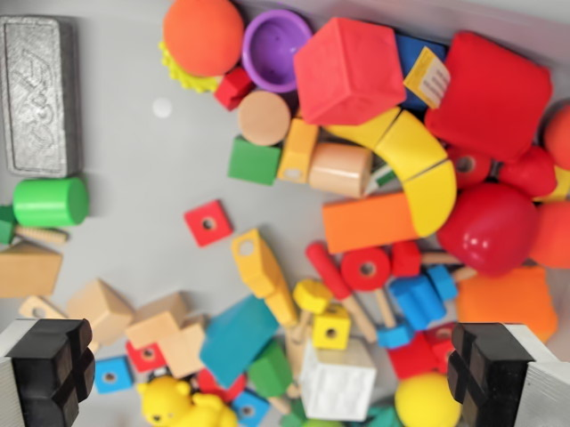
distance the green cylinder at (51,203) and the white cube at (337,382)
29.4 centimeters
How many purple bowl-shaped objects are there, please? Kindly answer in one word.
One
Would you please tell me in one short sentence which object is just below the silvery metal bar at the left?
A green cylinder is just below the silvery metal bar.
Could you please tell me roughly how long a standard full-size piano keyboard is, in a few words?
About 1.2 metres
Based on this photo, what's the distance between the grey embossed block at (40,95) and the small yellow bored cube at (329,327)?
32.4 centimeters
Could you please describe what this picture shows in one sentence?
Many colourful toy blocks and other small objects are scattered over a pale grey surface, with dark gripper fingers at the lower edges.
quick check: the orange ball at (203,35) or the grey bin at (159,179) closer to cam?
the orange ball
